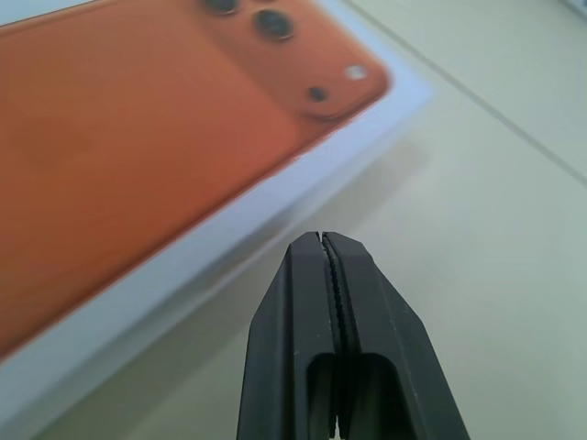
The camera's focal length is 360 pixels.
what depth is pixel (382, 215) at 14.5 centimeters
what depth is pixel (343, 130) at 12.5 centimeters
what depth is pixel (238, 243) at 9.5 centimeters
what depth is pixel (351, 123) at 12.1 centimeters
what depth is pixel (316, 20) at 13.6 centimeters
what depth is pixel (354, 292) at 6.8 centimeters
